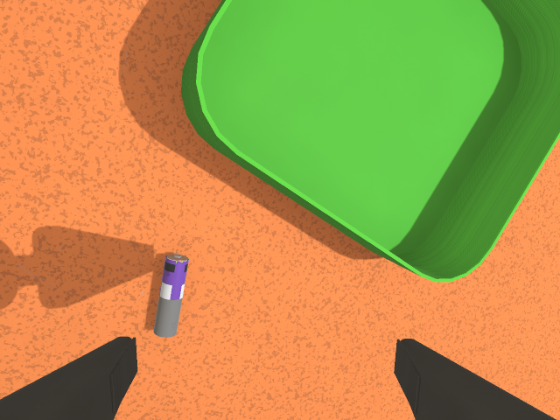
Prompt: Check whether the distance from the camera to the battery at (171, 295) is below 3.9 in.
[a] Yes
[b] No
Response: b

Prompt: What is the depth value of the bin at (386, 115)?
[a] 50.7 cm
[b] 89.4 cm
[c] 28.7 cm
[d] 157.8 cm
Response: c

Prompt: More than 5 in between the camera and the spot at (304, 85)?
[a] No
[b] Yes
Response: b

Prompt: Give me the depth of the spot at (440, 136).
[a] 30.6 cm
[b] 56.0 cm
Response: a

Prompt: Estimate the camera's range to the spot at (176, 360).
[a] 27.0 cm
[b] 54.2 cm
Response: a

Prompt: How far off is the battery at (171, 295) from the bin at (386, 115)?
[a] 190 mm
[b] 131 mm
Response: a

